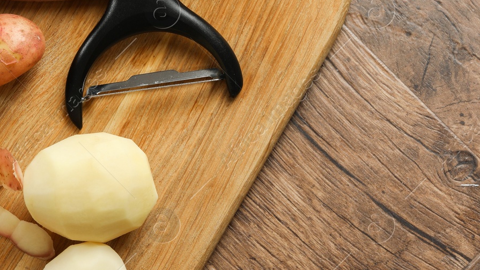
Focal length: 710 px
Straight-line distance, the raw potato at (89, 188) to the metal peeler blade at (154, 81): 5 centimeters.
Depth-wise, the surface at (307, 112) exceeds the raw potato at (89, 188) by 4 centimeters.
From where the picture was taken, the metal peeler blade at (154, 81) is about 29 centimeters away.
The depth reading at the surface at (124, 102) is 30 centimeters.
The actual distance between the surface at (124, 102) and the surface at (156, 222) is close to 5 centimeters.
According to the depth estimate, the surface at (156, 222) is 30 centimeters from the camera.
